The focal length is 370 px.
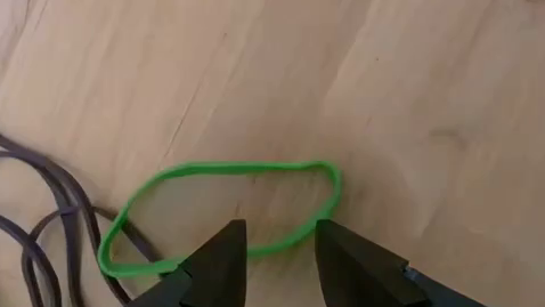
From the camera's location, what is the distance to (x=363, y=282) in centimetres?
7.5

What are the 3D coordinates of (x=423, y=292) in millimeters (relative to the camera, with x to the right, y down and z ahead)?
(26, 24, 65)

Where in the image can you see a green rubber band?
[224, 171]

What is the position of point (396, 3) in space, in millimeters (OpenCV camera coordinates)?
(37, -44, 115)

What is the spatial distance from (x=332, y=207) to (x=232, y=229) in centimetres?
3.4

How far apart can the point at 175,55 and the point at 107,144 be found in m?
0.035

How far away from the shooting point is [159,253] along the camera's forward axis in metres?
0.113

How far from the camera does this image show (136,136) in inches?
4.45

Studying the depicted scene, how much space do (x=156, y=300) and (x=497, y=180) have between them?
10.6cm

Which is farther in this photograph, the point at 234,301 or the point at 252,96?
the point at 252,96

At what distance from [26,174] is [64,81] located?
3.2 centimetres

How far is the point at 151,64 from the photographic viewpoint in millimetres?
113

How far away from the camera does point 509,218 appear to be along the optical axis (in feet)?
0.381

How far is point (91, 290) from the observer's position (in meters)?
0.112

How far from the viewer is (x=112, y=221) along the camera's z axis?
11.3 centimetres

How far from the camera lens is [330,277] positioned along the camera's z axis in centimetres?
9.7

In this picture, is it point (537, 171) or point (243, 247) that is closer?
point (243, 247)
